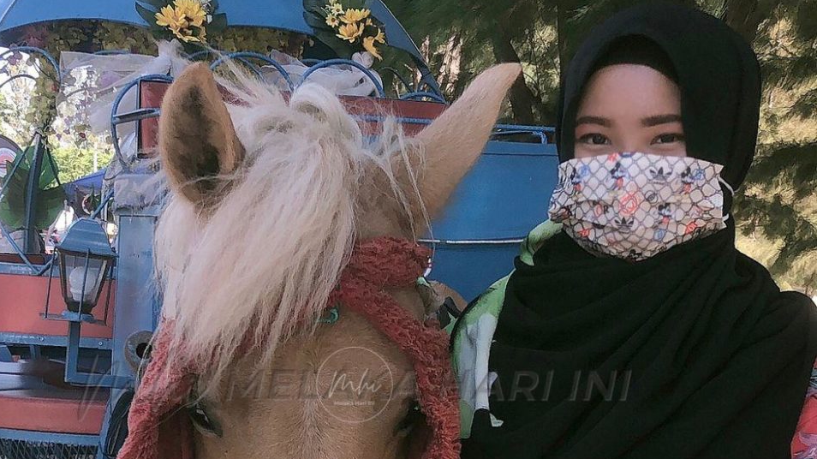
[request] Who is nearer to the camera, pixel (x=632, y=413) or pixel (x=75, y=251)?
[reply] Pixel (x=632, y=413)
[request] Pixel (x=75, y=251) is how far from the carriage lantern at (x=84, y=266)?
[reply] Approx. 0.04 meters
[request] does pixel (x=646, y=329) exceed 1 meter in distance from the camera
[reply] Yes
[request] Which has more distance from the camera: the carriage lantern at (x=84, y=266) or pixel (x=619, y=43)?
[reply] The carriage lantern at (x=84, y=266)
